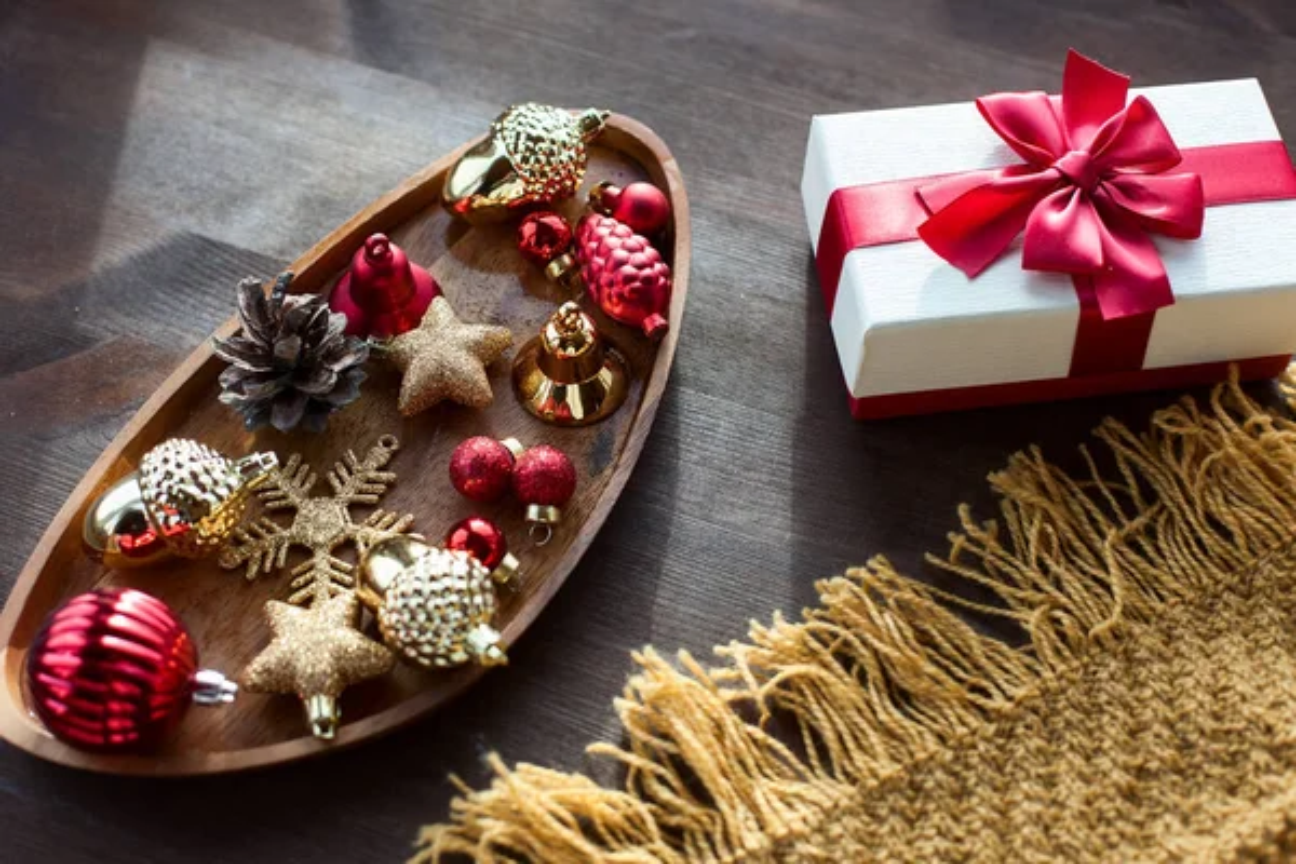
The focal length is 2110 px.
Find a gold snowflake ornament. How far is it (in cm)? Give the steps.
Position in the image: (318, 523)
Opposite edges: (247, 575), (398, 446)
Span in the image = sqrt((398 - 247)^2 + (575 - 446)^2) = 199 px
Actual span: about 5.8 cm
Depth = focal length * actual span / span in the image = 2110 * 5.8 / 199 = 61.5 cm
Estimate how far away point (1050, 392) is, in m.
0.654
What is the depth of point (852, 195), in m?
0.643
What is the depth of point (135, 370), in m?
0.668
